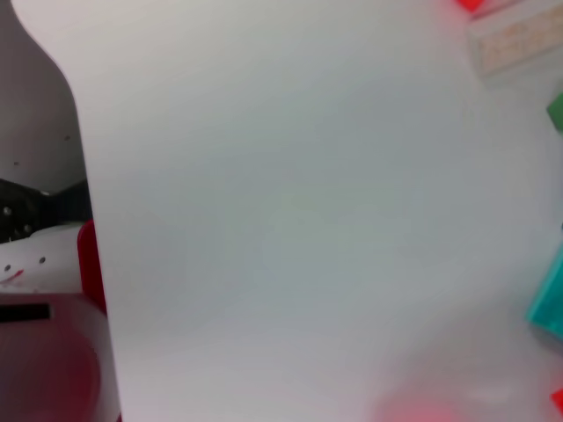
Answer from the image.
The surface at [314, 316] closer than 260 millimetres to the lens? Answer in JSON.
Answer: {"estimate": true}
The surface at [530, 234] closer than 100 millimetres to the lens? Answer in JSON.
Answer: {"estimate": false}
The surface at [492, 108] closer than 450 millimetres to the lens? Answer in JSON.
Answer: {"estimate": true}
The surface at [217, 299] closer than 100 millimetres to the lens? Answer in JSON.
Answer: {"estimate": false}
